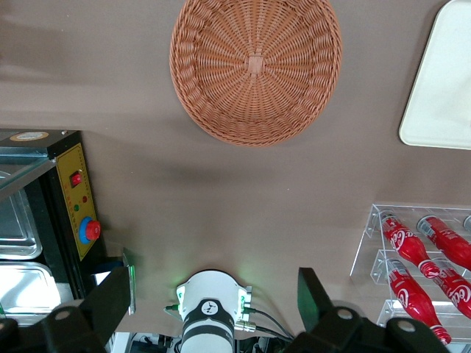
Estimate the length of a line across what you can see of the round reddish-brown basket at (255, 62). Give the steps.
Physical span ≈ 28.8 cm
Edge pixels: (171, 73), (338, 73)
Apparent span = 338 − 171 = 167 px
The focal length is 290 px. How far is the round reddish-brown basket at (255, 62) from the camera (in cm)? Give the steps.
Depth = focal length × physical span ÷ apparent span = 290 × 28.8 ÷ 167 = 50.0 cm
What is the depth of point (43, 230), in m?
0.54
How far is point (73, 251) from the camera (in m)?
0.56
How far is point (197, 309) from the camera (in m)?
0.64
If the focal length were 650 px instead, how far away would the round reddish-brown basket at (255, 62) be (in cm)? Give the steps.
Depth = focal length × physical span ÷ apparent span = 650 × 28.8 ÷ 167 = 112.1 cm
